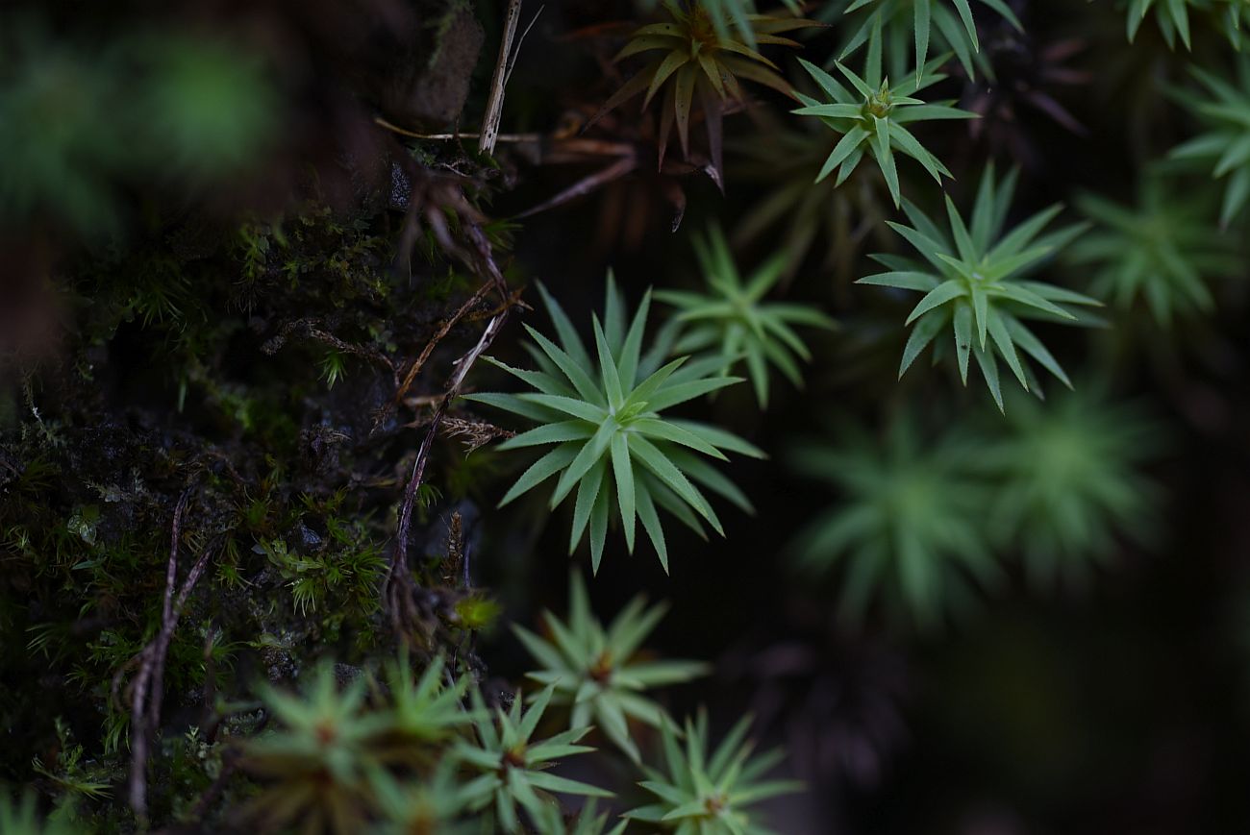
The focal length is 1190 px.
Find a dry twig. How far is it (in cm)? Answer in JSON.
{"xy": [155, 665], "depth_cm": 7.9}
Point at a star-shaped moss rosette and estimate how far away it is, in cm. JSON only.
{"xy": [619, 430], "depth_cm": 8.3}
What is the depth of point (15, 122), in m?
0.068
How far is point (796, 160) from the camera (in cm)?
9.8
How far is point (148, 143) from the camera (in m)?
0.072
